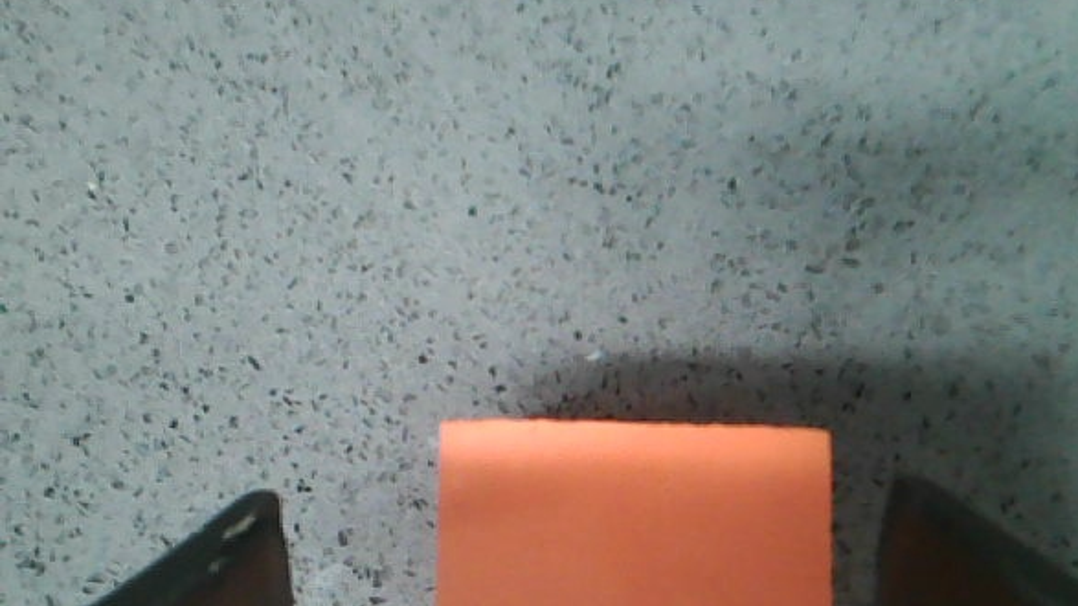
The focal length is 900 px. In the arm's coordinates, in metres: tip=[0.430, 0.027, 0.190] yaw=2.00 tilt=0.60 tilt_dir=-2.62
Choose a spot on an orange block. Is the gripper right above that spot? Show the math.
Orange block: at (634, 570)
Spot straight below the gripper: (611, 550)
Gap right in the picture ≈ 0.003 m
Gap up in the picture ≈ -0.003 m
Picture right, in the arm's axes = (cos(yaw), sin(yaw)) = (cos(2.00), sin(2.00)) = (-0.416, 0.909)
Picture up, in the arm's axes = (-sin(yaw), cos(yaw)) = (-0.909, -0.416)
Move = gap right × picture right + gap up × picture up = 0.003 × (-0.416, 0.909) + (-0.003) × (-0.909, -0.416) = (0.001, 0.004) m
Goal = tip + move = (0.430, 0.027) + (0.001, 0.004) = (0.431, 0.031) m
Length of the move = √(0.001² + 0.004²) = 0.004 m
Lined up (within 0.02 m)? 0.004 < 0.02, so yes
